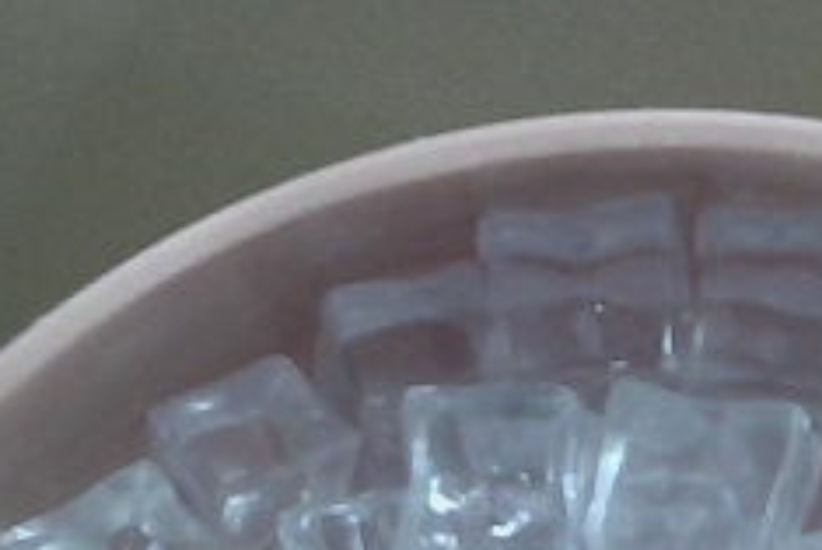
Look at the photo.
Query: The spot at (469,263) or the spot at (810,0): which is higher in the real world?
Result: the spot at (469,263)
